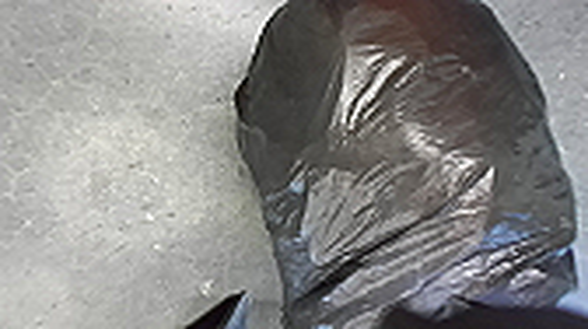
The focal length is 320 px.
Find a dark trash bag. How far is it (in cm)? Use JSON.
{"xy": [400, 148], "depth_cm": 19.5}
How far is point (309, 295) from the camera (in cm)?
22.9
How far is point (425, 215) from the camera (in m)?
0.19
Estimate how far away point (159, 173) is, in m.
0.36
